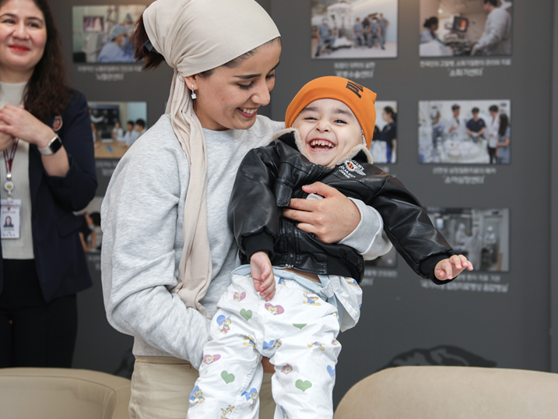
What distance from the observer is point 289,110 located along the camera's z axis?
1.98 metres

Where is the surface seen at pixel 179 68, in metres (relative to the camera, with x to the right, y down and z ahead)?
(-0.25, -0.35, 1.62)

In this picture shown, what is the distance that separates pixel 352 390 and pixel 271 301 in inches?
33.2

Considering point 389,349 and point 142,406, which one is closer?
point 142,406

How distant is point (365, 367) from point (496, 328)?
763 millimetres

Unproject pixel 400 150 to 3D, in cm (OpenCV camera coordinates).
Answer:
(68, -33, 363)

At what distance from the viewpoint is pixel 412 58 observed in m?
3.58

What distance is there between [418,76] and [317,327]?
2336mm

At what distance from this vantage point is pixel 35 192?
2531mm

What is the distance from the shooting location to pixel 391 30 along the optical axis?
3.59 metres

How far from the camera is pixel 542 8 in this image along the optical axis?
11.1 ft

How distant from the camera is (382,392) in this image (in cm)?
224

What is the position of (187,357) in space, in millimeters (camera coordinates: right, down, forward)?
(-217, 350, 1544)

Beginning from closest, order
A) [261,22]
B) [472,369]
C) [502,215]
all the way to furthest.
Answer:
[261,22], [472,369], [502,215]

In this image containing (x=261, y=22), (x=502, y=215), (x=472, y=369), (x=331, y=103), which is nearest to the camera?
(x=261, y=22)

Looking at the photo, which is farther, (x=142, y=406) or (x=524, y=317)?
(x=524, y=317)

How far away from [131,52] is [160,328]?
283 cm

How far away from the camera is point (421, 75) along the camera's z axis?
11.7ft

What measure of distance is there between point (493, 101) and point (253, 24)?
2307 mm

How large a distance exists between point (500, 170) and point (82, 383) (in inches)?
94.8

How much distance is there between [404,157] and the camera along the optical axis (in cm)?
364

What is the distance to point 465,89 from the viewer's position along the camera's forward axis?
3.53 m
